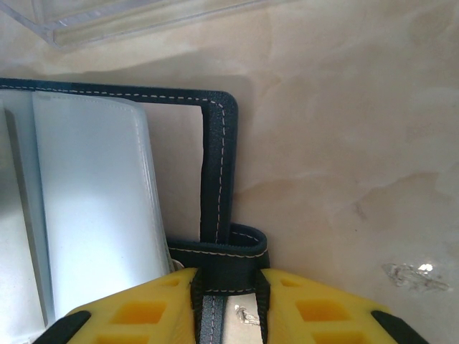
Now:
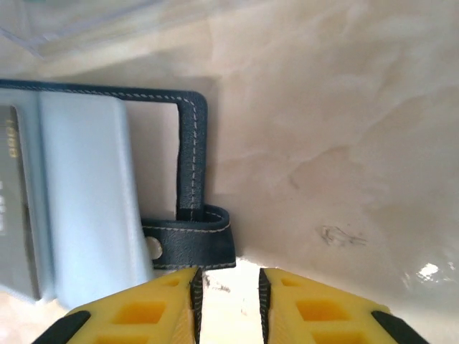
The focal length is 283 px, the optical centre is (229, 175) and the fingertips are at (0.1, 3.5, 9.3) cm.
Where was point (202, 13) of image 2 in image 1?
[262, 2]
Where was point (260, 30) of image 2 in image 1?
[334, 26]
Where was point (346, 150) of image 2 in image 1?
[433, 178]
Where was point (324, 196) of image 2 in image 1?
[397, 230]
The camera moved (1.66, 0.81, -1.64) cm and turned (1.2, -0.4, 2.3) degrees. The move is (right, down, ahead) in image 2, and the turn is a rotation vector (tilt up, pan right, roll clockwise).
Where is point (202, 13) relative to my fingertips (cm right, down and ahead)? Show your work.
Same point in image 1: (262, 2)
Lens distortion: small
With the camera's turn undone = (262, 2) rotated by (-1.2, 0.4, -2.3) degrees = (257, 9)
Parallax in x = 257 - 202 = 55 px
Pixels from centre = 257 - 229 = 28 px
Depth = (focal length * move right - pixels from centre * move ahead) / parallax = (283 * 1.66 - 28 * (-1.64)) / 55 = (469.78 - (-45.92)) / 55 = 515.7 / 55 = 9.4 cm
Right of the camera = (x - centre x) * depth / focal length = (202 - 229) * 9.4 / 283 = -0.9 cm
Down from the camera = (y - centre y) * depth / focal length = (13 - 175) * 9.4 / 283 = -5.4 cm
From the fingertips = (right, down, depth) - fingertips = (-0.9, -5.4, 9.4) - (0.1, 3.5, 9.3) = (-1.0, -8.9, 0.1) cm
Would the fingertips close on that exact spot? no
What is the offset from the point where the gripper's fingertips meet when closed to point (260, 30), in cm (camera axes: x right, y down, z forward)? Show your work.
Same point in image 1: (334, 26)
Lens distortion: small
With the camera's turn undone = (334, 26) rotated by (-1.2, 0.4, -2.3) degrees = (329, 29)
Parallax in x = 329 - 260 = 69 px
Pixels from centre = 329 - 229 = 100 px
Depth = (focal length * move right - pixels from centre * move ahead) / parallax = (283 * 1.66 - 100 * (-1.64)) / 69 = (469.78 - (-164)) / 69 = 633.78 / 69 = 9.2 cm
Right of the camera = (x - centre x) * depth / focal length = (260 - 229) * 9.2 / 283 = 1.0 cm
Down from the camera = (y - centre y) * depth / focal length = (30 - 175) * 9.2 / 283 = -4.7 cm
From the fingertips = (right, down, depth) - fingertips = (1.0, -4.7, 9.2) - (0.1, 3.5, 9.3) = (0.9, -8.2, -0.1) cm
Would the fingertips close on that exact spot? no
